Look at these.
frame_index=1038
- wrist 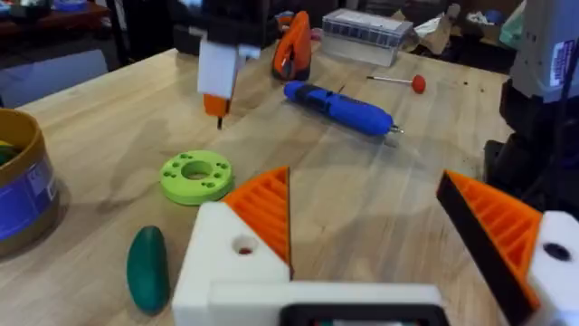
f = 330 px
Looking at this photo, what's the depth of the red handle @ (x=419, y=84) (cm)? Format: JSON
{"answer_cm": 69.5}
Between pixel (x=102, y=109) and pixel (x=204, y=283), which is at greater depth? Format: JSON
{"answer": "pixel (x=102, y=109)"}
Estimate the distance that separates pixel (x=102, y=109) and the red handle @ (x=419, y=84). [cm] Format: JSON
{"answer_cm": 60.9}
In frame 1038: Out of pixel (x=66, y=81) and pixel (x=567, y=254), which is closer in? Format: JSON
{"answer": "pixel (x=567, y=254)"}
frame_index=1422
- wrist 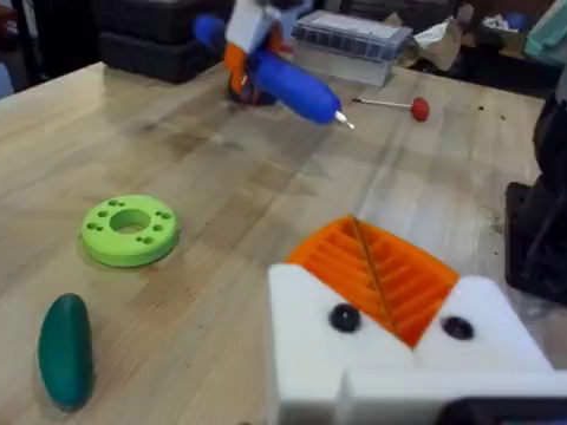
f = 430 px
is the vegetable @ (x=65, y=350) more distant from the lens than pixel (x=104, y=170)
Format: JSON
{"answer": false}
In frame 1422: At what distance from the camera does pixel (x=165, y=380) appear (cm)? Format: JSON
{"answer_cm": 29.9}
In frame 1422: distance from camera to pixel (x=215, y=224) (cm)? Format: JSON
{"answer_cm": 44.4}
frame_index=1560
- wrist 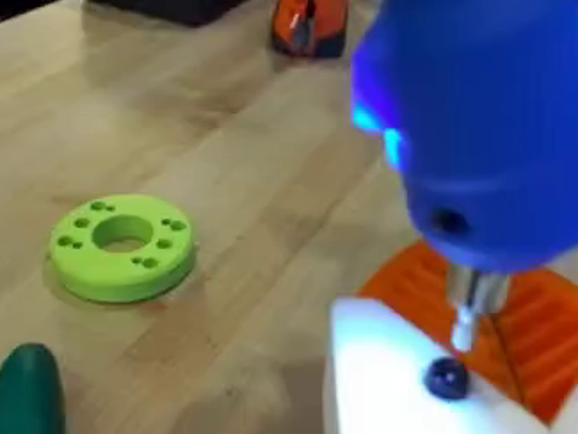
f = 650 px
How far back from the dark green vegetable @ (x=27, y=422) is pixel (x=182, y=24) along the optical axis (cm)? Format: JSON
{"answer_cm": 45.7}
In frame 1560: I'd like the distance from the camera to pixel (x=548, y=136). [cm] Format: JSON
{"answer_cm": 11.4}
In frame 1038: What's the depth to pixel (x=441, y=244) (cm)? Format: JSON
{"answer_cm": 37.2}
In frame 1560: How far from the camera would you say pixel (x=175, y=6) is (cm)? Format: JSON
{"answer_cm": 73.4}
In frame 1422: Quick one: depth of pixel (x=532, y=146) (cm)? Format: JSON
{"answer_cm": 68.8}
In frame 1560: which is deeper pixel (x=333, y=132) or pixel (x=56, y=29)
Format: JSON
{"answer": "pixel (x=56, y=29)"}
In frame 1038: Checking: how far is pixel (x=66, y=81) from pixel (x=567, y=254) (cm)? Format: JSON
{"answer_cm": 165.5}
